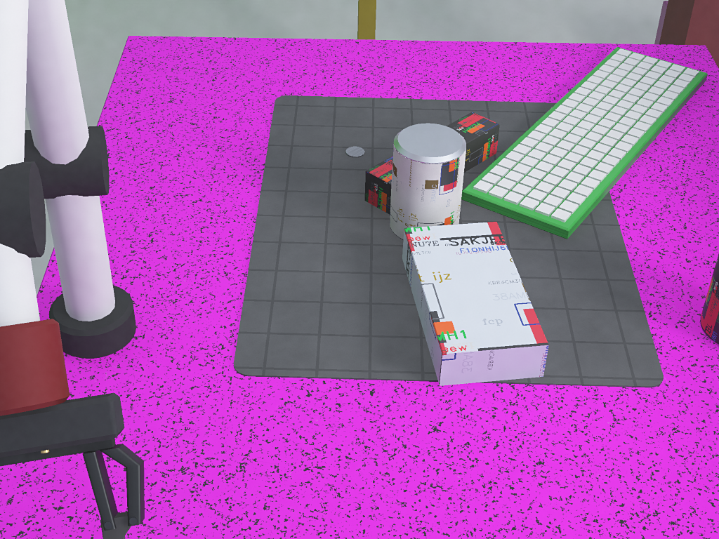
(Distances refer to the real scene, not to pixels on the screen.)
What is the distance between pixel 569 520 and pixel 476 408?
0.14 m

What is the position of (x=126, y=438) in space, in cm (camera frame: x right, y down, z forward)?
(-19.8, 14.3, 92.3)

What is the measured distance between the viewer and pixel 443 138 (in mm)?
1105

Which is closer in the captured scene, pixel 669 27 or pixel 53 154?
pixel 53 154

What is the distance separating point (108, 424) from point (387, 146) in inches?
28.35

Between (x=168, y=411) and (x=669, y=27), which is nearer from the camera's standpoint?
(x=168, y=411)

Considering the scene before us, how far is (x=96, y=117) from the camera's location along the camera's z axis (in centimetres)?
293.7

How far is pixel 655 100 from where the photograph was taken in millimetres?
1373

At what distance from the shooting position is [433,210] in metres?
1.11

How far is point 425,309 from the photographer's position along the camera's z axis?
1.02 m

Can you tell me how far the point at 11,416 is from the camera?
0.64m

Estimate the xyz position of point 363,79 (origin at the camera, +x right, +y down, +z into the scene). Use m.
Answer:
(0.005, -0.250, 1.433)

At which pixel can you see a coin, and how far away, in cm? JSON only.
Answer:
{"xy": [354, 151], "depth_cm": 128.5}

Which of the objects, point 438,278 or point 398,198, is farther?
point 398,198

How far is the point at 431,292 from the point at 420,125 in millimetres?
199

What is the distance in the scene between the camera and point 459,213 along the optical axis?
1147 mm

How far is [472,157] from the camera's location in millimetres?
1256

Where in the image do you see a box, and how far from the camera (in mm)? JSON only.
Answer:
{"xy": [472, 304], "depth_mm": 1007}

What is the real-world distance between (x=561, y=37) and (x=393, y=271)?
2462 millimetres
